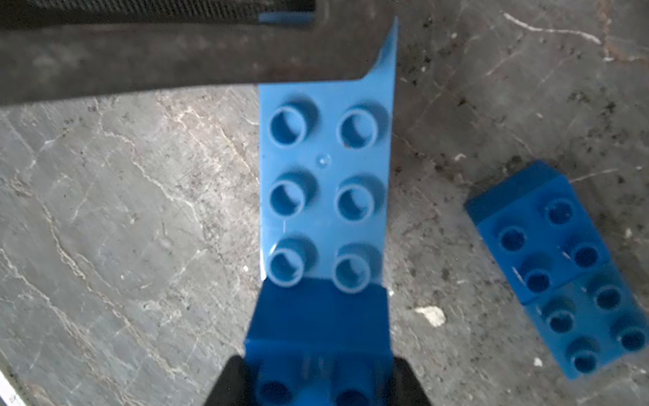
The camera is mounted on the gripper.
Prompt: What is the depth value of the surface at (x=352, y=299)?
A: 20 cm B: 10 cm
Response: B: 10 cm

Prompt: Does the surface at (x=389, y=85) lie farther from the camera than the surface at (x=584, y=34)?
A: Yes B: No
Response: B: No

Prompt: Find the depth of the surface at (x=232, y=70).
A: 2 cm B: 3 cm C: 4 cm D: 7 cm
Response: D: 7 cm

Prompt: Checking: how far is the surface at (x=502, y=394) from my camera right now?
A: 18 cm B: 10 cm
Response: A: 18 cm

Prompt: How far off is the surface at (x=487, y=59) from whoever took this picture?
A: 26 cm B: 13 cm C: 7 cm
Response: B: 13 cm

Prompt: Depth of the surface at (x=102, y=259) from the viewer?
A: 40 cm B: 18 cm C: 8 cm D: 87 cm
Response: B: 18 cm

